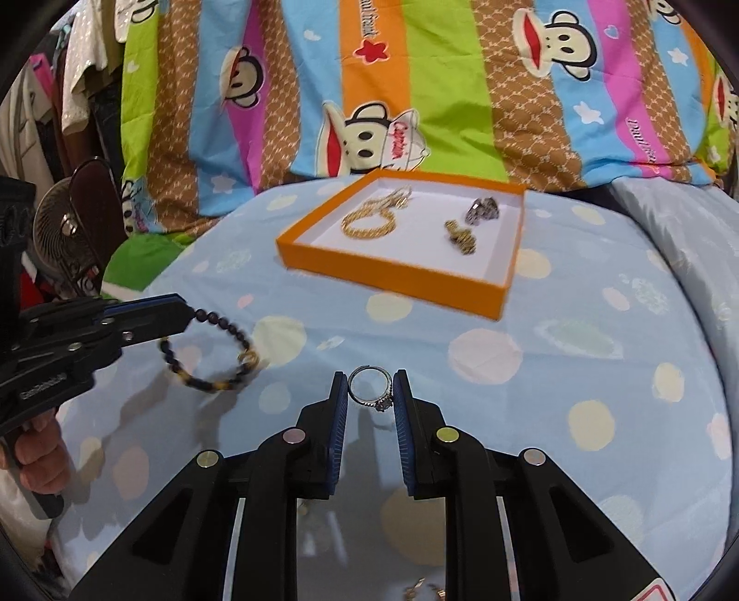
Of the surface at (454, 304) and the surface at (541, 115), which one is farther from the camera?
the surface at (541, 115)
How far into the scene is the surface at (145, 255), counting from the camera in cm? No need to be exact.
about 46 centimeters
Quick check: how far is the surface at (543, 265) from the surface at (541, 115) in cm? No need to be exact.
about 36 centimeters
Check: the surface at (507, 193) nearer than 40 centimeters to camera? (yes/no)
yes
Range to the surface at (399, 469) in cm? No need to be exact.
about 13 centimeters
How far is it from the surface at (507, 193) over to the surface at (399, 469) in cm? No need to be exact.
about 32 centimeters
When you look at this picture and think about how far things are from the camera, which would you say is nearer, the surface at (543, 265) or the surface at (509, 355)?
the surface at (509, 355)
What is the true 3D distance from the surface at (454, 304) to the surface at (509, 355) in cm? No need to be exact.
about 6 centimeters
